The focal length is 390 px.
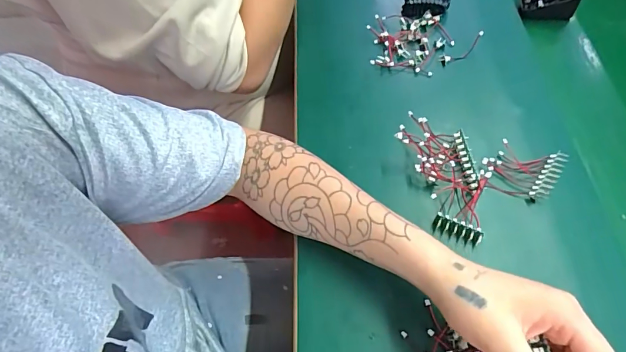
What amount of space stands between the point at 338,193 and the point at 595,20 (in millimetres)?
444

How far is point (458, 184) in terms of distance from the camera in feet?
1.272

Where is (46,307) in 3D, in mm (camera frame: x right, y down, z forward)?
(-144, 71, 214)

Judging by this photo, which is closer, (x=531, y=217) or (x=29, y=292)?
(x=29, y=292)

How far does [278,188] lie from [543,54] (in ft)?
1.366

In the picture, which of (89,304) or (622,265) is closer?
(89,304)

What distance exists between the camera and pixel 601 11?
1.678ft

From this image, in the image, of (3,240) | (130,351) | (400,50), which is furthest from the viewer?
(400,50)

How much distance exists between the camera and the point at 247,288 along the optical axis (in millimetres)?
519

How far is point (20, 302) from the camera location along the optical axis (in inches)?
8.01

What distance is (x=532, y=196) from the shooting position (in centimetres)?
38.2

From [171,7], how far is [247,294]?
0.348m

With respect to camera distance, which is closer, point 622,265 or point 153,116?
point 153,116

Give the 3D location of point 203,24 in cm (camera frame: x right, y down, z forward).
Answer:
(-11.6, -16.1, 41.8)

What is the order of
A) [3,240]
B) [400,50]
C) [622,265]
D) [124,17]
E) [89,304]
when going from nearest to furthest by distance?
[3,240] → [89,304] → [622,265] → [124,17] → [400,50]

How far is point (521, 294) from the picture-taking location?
0.255 meters

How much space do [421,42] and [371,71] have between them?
0.247 feet

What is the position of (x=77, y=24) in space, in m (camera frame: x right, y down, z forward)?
(-0.249, -0.160, 0.417)

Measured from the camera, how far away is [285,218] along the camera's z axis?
353 mm

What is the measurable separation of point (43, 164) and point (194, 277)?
0.333 meters

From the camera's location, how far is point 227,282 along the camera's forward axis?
0.521 metres

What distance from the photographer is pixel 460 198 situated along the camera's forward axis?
1.303 feet

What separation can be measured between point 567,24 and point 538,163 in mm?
246
